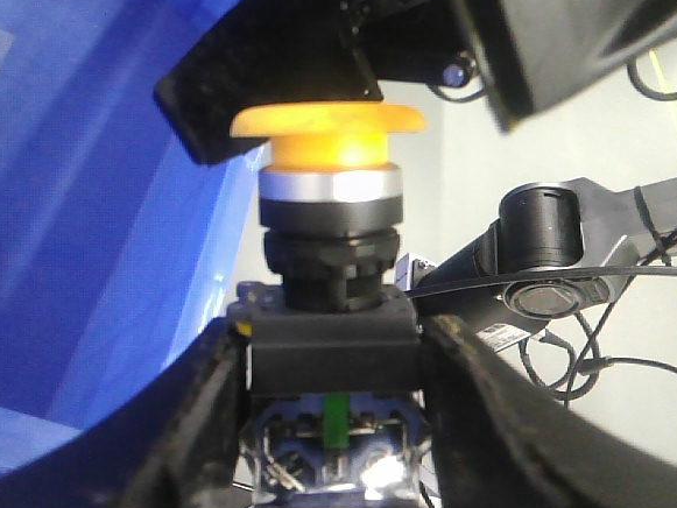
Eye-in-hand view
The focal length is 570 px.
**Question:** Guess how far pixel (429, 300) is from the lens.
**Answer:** 51.5 cm.

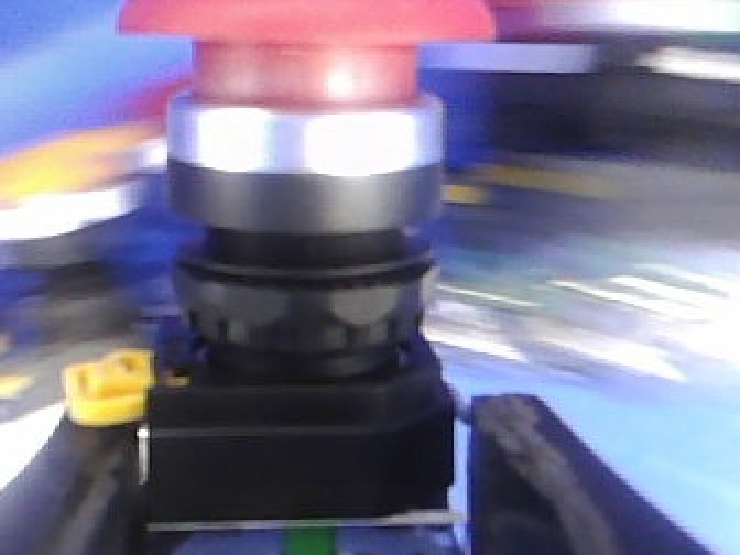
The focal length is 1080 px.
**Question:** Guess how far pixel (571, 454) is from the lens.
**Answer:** 10.2 cm.

